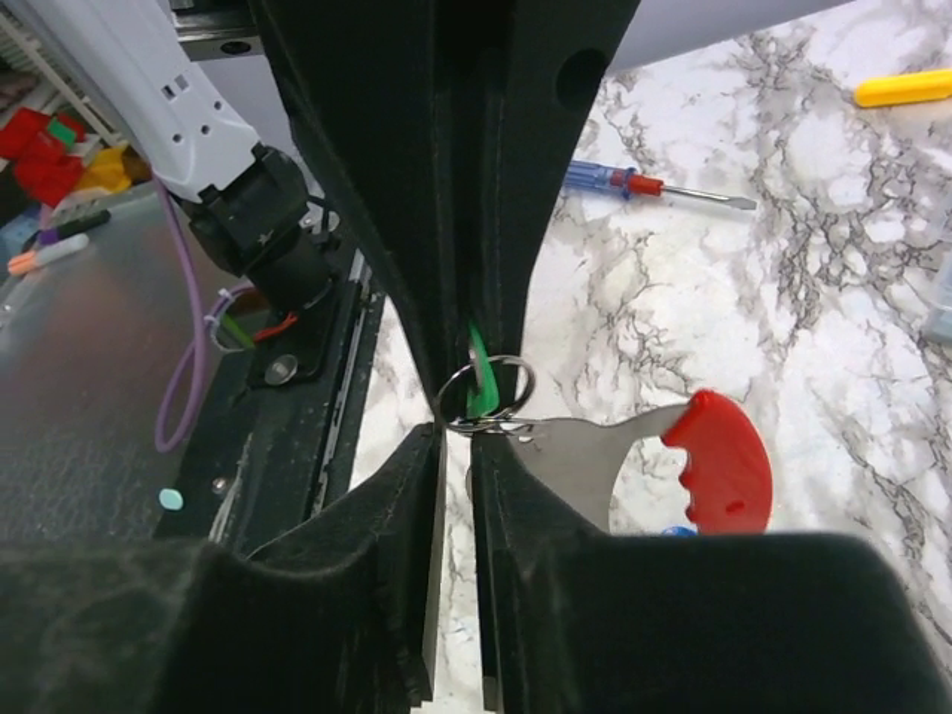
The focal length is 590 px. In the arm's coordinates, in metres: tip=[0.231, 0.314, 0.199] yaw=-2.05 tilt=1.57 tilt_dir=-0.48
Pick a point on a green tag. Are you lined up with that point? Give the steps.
Green tag: at (481, 402)
Spot straight below the gripper: (584, 633)
Gap right in the image ≈ 0.014 m (measured parallel to the ground, though from here the point appears left of the landing spot)
Gap up in the image ≈ -0.009 m (measured parallel to the ground, though from here the point appears above the landing spot)
Image right, in the arm's axes = (cos(yaw), sin(yaw)) = (cos(-2.05), sin(-2.05)) = (-0.461, -0.887)
Image up, in the arm's axes = (-sin(yaw), cos(yaw)) = (0.887, -0.461)
Move = gap right × image right + gap up × image up = 0.014 × (-0.461, -0.887) + (-0.009) × (0.887, -0.461) = (-0.014, -0.008) m
Target = tip + move = (0.231, 0.314) + (-0.014, -0.008) = (0.217, 0.306) m
Length of the move = √((-0.014)² + (-0.008)²) = 0.016 m
Lined up (within 0.02 m)? 0.016 < 0.02, so yes
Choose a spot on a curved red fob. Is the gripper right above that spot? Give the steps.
Curved red fob: at (729, 479)
Spot straight below the gripper: (584, 633)
Gap right in the image ≈ 0.068 m
Gap up in the image ≈ 0.007 m
Image right, in the arm's axes = (cos(yaw), sin(yaw)) = (cos(-2.05), sin(-2.05)) = (-0.461, -0.887)
Image up, in the arm's axes = (-sin(yaw), cos(yaw)) = (0.887, -0.461)
Move = gap right × image right + gap up × image up = 0.068 × (-0.461, -0.887) + 0.007 × (0.887, -0.461) = (-0.025, -0.064) m
Target = tip + move = (0.231, 0.314) + (-0.025, -0.064) = (0.206, 0.250) m
Length of the move = √((-0.025)² + (-0.064)²) = 0.069 m
Lined up (within 0.02 m)? 0.069 ≥ 0.02, so no
